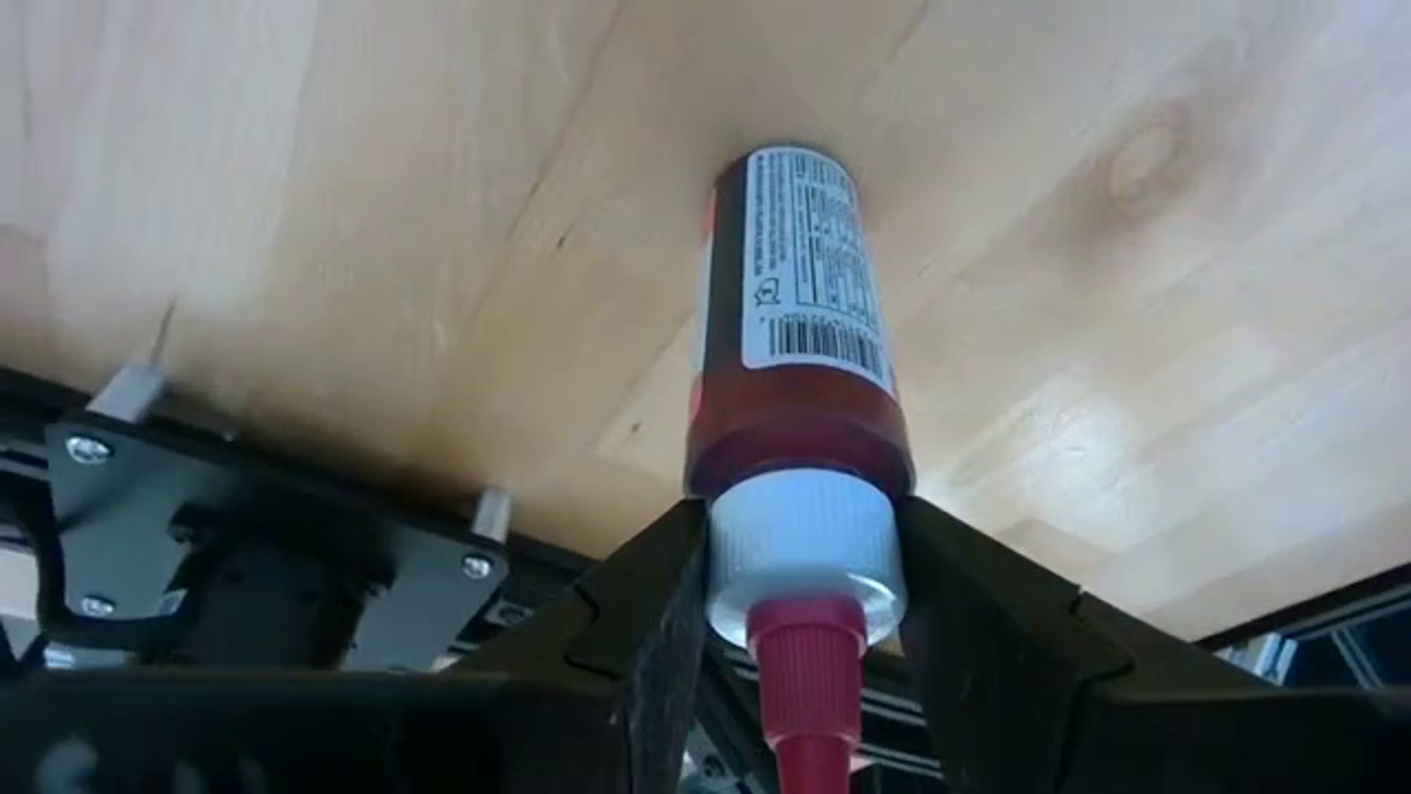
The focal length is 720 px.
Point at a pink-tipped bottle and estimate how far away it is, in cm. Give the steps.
Location: (796, 444)
Opposite edges: (689, 489), (909, 452)
Apparent size = √((909 − 689)² + (489 − 452)²) = 223 px
Actual size ≈ 3.2 cm
Depth = focal length × actual size / apparent size = 720 × 3.2 / 223 = 10.3 cm
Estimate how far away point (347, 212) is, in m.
0.159
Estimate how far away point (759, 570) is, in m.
0.088
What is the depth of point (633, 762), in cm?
6.3
